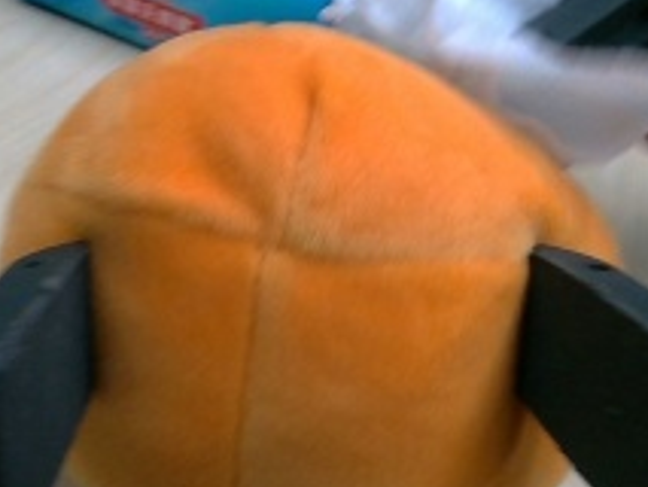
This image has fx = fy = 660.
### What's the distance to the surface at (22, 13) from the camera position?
Roughly 338 millimetres

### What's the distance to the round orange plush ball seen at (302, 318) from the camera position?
Roughly 80 millimetres

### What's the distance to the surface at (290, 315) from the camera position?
Roughly 80 millimetres

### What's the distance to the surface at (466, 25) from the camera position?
Roughly 119 millimetres

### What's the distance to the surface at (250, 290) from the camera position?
Roughly 80 millimetres

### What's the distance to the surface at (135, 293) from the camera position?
Roughly 84 millimetres

